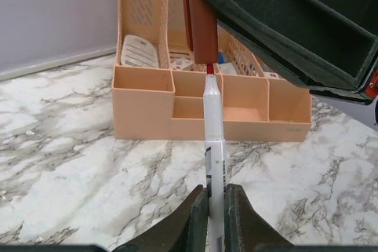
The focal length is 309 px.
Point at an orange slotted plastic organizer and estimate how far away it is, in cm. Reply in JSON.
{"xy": [143, 110], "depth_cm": 43.8}
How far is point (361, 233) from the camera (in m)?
0.427
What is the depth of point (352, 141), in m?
0.598
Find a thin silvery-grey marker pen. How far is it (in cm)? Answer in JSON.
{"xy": [214, 134], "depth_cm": 13.6}
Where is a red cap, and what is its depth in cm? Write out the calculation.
Pixel: (200, 24)
Edges: (185, 16), (216, 14)
Apparent span = sqrt((216 - 185)^2 + (16 - 14)^2) = 31 px
True span: about 1.4 cm
Depth = focal length * true span / apparent span = 309 * 1.4 / 31 = 14.0 cm
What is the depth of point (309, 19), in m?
0.136
